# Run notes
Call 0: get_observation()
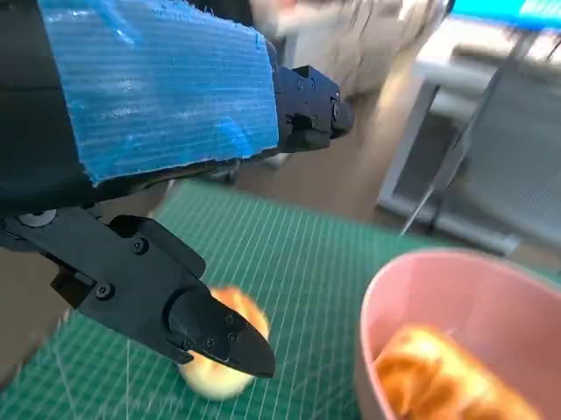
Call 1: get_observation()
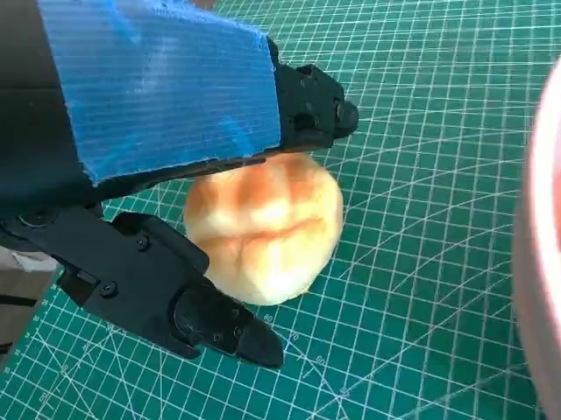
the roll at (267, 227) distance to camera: 0.144 m
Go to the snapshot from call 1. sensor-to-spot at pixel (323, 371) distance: 0.151 m
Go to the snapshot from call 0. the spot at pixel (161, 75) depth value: 0.062 m
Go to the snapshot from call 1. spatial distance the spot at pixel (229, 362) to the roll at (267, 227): 0.072 m
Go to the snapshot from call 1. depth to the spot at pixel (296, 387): 0.151 m
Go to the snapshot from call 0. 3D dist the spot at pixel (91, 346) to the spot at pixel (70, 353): 0.015 m
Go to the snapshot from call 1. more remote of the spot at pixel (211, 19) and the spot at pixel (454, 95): the spot at pixel (454, 95)
